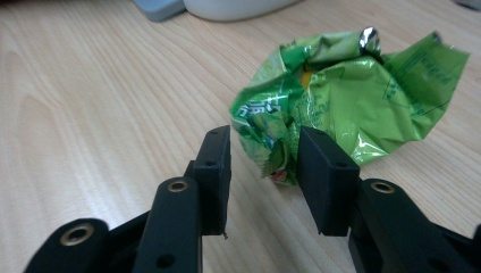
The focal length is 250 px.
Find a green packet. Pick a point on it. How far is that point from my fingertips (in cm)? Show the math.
Where the fingertips would meet: pixel (259, 150), depth ~ 11.2 cm
Green packet: pixel (329, 87), depth ~ 12.9 cm
Ahead = object depth - fingertip depth = 12.9 - 11.2 = 1.7 cm
Right of the fingertips ~ 3.8 cm
Down from the fingertips ~ -3.2 cm
Total distance = sqrt(ahead**2 + right**2 + down**2) = sqrt(1.7**2 + 3.8**2 + (-3.2)**2) = 5.3 cm
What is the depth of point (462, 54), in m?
0.094
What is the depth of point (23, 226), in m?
0.127
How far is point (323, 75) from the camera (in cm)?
12.6
